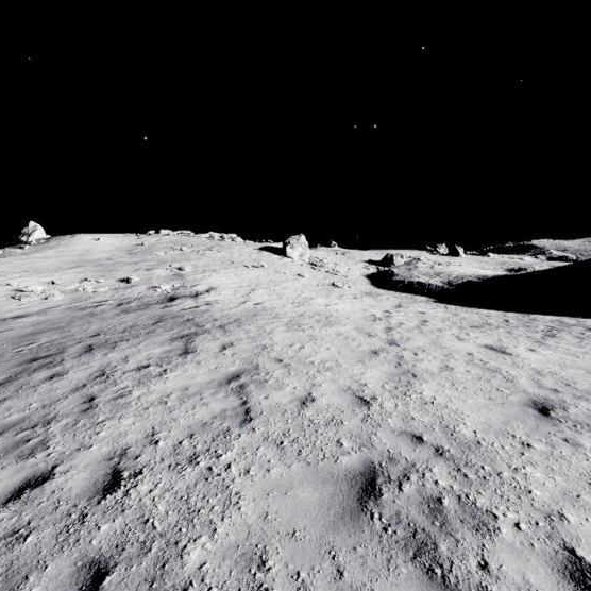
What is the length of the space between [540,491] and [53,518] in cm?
536

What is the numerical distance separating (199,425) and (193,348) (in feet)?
14.5

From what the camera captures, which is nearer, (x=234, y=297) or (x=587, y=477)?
(x=587, y=477)

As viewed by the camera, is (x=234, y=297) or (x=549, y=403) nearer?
(x=549, y=403)

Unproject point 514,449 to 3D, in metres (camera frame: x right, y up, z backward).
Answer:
(3.00, -2.12, -4.73)

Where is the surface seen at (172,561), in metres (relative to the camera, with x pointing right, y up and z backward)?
(-1.12, -2.43, -3.02)

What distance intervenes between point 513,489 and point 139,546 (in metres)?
4.01

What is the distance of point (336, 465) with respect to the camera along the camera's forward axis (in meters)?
4.40

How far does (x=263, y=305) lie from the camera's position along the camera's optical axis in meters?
17.6

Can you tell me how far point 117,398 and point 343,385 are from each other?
175 inches

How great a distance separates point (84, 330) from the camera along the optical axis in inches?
470

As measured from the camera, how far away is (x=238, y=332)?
37.3ft

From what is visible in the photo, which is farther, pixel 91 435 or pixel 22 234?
pixel 22 234

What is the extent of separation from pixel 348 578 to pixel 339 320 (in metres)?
11.9

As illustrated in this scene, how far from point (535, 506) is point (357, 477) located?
183 cm

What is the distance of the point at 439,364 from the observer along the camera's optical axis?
345 inches

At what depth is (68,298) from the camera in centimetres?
1901

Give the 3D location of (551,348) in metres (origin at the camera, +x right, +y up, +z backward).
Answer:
(8.39, -1.75, -11.44)

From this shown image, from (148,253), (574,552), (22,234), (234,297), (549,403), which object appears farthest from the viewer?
(22,234)

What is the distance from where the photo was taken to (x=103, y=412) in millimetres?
5819

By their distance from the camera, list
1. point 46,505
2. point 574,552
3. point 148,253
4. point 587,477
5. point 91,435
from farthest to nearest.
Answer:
point 148,253 > point 91,435 > point 587,477 > point 46,505 > point 574,552

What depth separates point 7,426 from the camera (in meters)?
5.53

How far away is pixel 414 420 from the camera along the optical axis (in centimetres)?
557
